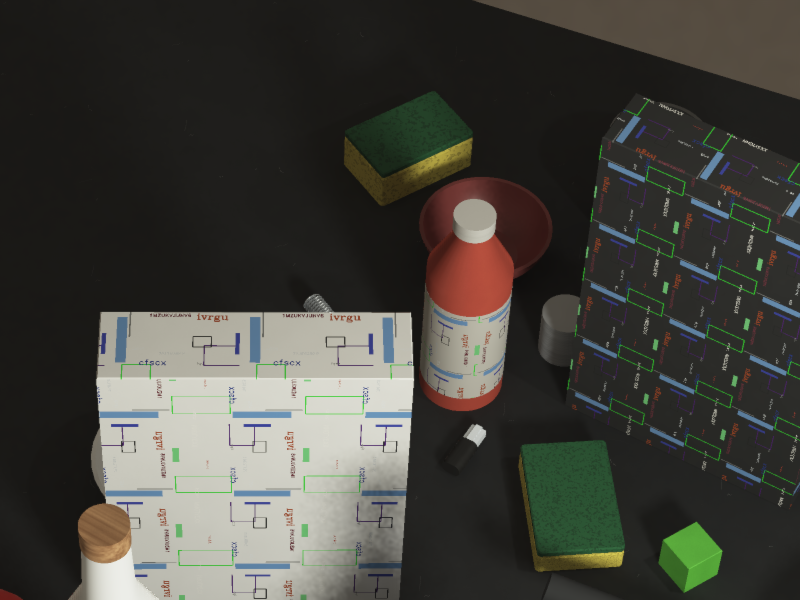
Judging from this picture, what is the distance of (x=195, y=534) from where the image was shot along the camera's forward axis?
1.736 metres

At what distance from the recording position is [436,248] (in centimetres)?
188.1

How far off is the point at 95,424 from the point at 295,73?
1.291ft

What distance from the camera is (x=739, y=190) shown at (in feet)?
5.652

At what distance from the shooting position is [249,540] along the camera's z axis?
68.62 inches

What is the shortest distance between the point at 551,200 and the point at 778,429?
0.331m

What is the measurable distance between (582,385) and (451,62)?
0.377 metres

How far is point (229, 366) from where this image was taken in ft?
5.311

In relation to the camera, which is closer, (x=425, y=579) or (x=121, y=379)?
(x=121, y=379)

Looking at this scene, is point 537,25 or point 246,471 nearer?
point 246,471

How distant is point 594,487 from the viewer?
1889 mm

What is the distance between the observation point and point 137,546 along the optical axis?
1744 millimetres

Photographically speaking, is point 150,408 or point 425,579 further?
point 425,579

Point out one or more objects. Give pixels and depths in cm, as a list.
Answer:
- sponge (408, 148): 207.8 cm
- box (259, 450): 166.9 cm

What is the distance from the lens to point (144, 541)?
1.740 meters

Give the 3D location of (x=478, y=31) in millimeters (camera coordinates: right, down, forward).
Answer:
(66, -225, 2223)

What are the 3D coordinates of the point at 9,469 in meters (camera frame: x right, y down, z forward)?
(-0.282, 0.122, 1.911)

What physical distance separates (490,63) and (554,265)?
22.6 centimetres
